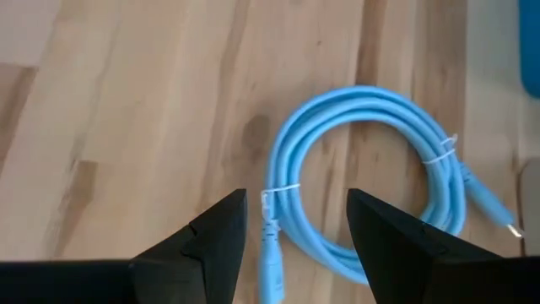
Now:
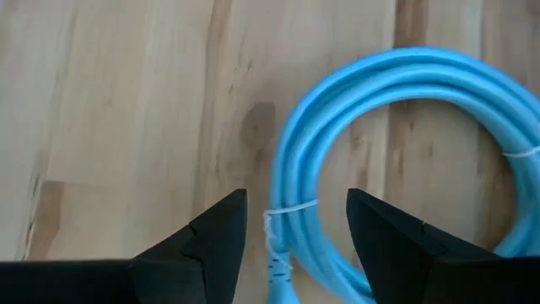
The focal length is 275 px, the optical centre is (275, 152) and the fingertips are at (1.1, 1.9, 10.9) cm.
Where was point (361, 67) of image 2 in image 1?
[333, 96]
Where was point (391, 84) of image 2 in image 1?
[353, 108]
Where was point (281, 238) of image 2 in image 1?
[273, 209]
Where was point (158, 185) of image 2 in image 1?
[175, 170]
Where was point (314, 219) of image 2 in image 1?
[297, 197]
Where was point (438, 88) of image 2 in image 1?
[383, 115]
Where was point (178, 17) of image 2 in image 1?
[200, 46]
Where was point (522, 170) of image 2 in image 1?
[431, 172]
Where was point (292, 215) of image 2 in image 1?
[281, 194]
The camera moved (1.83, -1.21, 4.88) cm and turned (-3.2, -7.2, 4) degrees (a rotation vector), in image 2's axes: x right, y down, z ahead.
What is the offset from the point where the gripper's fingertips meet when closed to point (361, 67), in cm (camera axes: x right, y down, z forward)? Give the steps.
Same point in image 1: (333, 96)
Lens distortion: small
Without the rotation = (333, 96) rotated by (3.2, 7.2, -4) degrees = (366, 72)
Shift in x = 366 - 361 = 5 px, too small to triangulate
Estimated depth ≈ 12.5 cm
Right of the camera = (x - centre x) × depth / focal length = (361 - 275) × 12.5 / 275 = 3.9 cm
Down from the camera = (y - centre y) × depth / focal length = (67 - 152) × 12.5 / 275 = -3.9 cm
From the fingertips = (right, down, depth) - fingertips = (3.9, -3.9, 12.5) - (1.1, 1.9, 10.9) = (2.8, -5.8, 1.6) cm
Would closing now pinch that exact spot? no
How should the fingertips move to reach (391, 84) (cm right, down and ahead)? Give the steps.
Same point in image 1: (353, 108)
Lens distortion: small
Without the rotation = (353, 108) rotated by (3.2, 7.2, -4) degrees = (389, 83)
Shift in x = 389 - 391 = -2 px, too small to triangulate
Estimated depth ≈ 12.3 cm
Right of the camera = (x - centre x) × depth / focal length = (391 - 275) × 12.3 / 275 = 5.2 cm
Down from the camera = (y - centre y) × depth / focal length = (84 - 152) × 12.3 / 275 = -3.0 cm
From the fingertips = (right, down, depth) - fingertips = (5.2, -3.0, 12.3) - (1.1, 1.9, 10.9) = (4.1, -4.9, 1.4) cm
Would closing now pinch that exact spot? no
